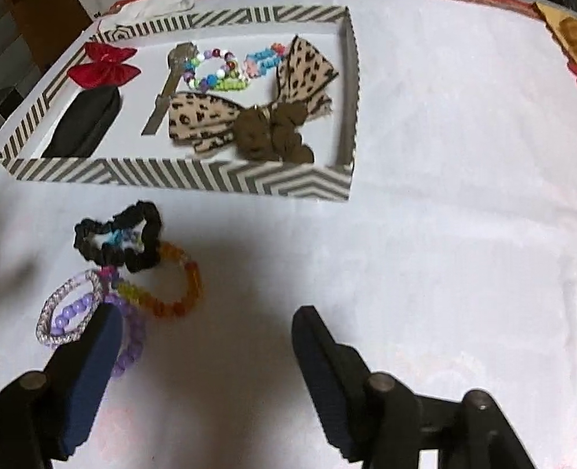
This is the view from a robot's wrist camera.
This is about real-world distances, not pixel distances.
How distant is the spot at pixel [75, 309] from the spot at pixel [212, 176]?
They're about 13.4 centimeters apart.

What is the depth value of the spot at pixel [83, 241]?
That's 23.1 centimeters.

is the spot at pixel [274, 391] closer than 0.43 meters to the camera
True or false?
true

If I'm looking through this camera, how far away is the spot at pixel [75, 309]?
Roughly 20.9 centimeters.

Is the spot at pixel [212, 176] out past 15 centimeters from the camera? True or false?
true

